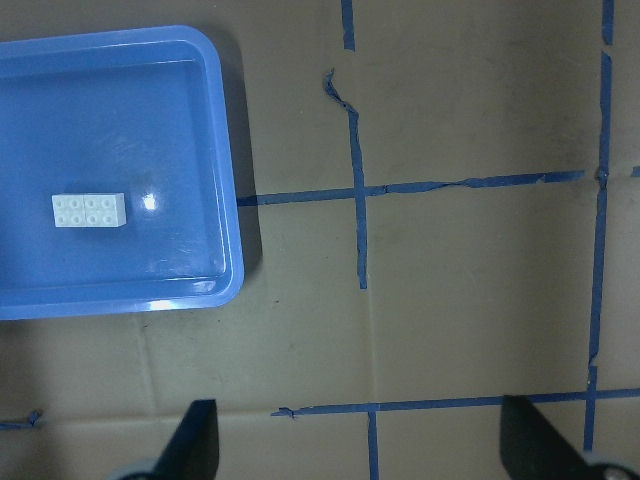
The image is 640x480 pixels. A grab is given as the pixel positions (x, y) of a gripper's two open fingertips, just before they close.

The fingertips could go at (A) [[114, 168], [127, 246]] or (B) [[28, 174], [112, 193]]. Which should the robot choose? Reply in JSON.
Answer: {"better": "A", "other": "finger_hits_object"}

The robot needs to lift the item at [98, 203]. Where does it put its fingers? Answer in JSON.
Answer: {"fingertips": [[90, 183], [96, 234]]}

